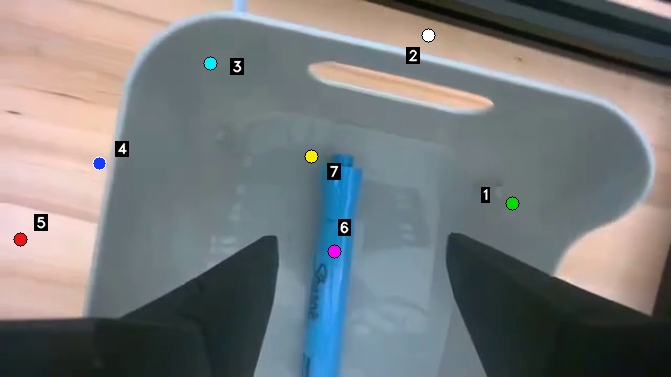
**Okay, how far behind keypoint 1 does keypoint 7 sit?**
2.5 centimetres

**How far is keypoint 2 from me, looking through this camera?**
16.6 centimetres

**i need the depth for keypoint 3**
9.0 centimetres

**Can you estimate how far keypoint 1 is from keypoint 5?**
21.7 centimetres

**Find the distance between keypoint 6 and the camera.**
14.6 centimetres

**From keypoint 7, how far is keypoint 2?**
8.3 centimetres

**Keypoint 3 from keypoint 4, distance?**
10.2 centimetres

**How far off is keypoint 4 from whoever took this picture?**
15.5 centimetres

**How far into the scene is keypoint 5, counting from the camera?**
15.4 centimetres

